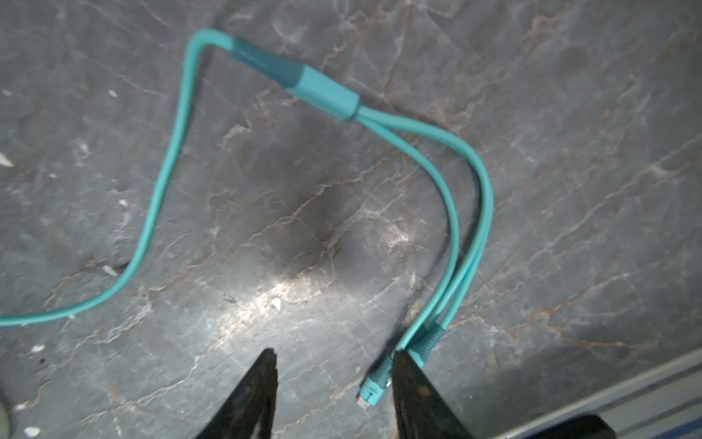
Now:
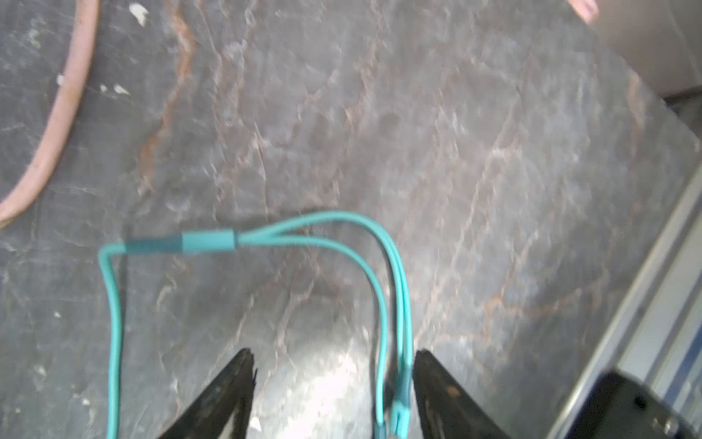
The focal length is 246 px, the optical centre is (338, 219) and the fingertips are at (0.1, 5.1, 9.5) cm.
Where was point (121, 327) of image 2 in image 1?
[180, 144]
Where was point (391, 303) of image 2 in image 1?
[455, 265]
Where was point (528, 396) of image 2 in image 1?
[514, 399]
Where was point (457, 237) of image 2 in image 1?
[552, 236]
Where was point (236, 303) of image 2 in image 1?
[304, 183]
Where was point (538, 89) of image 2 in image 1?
out of view
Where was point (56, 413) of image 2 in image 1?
[91, 198]
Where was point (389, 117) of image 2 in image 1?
[577, 57]
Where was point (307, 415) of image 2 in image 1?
[325, 320]
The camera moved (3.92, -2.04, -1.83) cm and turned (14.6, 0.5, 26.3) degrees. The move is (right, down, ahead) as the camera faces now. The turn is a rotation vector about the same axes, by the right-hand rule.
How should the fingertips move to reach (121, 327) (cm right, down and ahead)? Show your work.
Match in image 1: (180, 144)
Lens distortion: small
With the camera's turn undone = (180, 144) rotated by (-14.6, -0.5, -26.3) degrees = (175, 284)
Disparity in x = 175 - 121 = 54 px
Pixels from centre = 175 - 338 = -163 px
Depth = (focal length · move right - pixels from centre · move ahead) / disparity = (246 · 3.92 - (-163) · (-1.83)) / 54 = (964.32 - 298.29) / 54 = 666.03 / 54 = 12.3 cm
Right of the camera ≈ -10.8 cm
Down from the camera ≈ 5.0 cm
Offset = (right, down, depth) - fingertips = (-10.8, 5.0, 12.3) - (0.1, 5.1, 9.5) = (-10.9, -0.1, 2.8) cm
If I closed now, would that point be between the fingertips? no
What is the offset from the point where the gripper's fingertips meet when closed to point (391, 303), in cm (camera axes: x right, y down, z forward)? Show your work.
Match in image 1: (455, 265)
Lens distortion: small
With the camera's turn undone = (455, 265) rotated by (-14.6, -0.5, -26.3) degrees = (482, 270)
Disparity in x = 482 - 391 = 91 px
Pixels from centre = 482 - 338 = 144 px
Depth = (focal length · move right - pixels from centre · move ahead) / disparity = (246 · 3.92 - 144 · (-1.83)) / 91 = (964.32 - (-263.52)) / 91 = 1227.84 / 91 = 13.5 cm
Right of the camera ≈ 2.9 cm
Down from the camera ≈ 4.3 cm
Offset = (right, down, depth) - fingertips = (2.9, 4.3, 13.5) - (0.1, 5.1, 9.5) = (2.8, -0.8, 4.0) cm
If I closed now, would that point be between the fingertips? no
